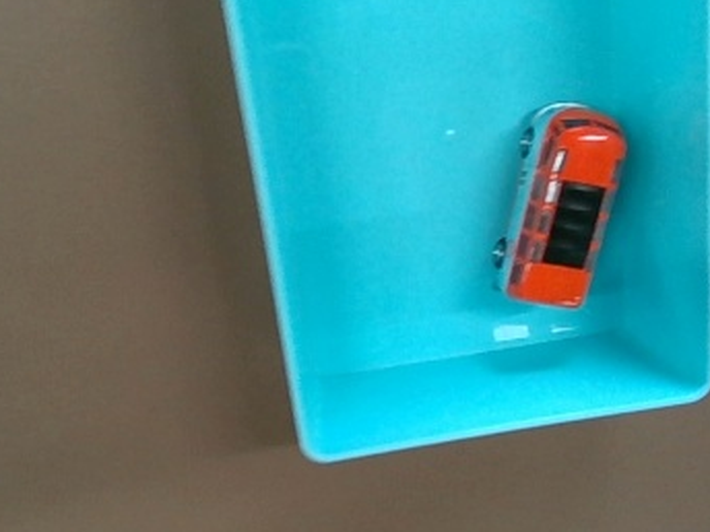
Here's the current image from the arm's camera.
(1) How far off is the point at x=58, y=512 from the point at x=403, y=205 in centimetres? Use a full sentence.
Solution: The point at x=403, y=205 and the point at x=58, y=512 are 32.3 cm apart.
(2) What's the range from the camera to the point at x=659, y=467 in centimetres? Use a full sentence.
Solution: The camera depth at the point at x=659, y=467 is 58.9 cm.
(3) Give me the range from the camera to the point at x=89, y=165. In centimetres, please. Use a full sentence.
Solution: The point at x=89, y=165 appears at a camera distance of 49.2 cm.
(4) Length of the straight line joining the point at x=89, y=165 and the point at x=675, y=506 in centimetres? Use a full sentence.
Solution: The straight-line distance between the point at x=89, y=165 and the point at x=675, y=506 is 48.3 cm.
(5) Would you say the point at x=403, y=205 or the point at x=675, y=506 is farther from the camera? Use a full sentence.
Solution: Of the point at x=403, y=205 and the point at x=675, y=506, the one farther from the camera is the point at x=675, y=506.
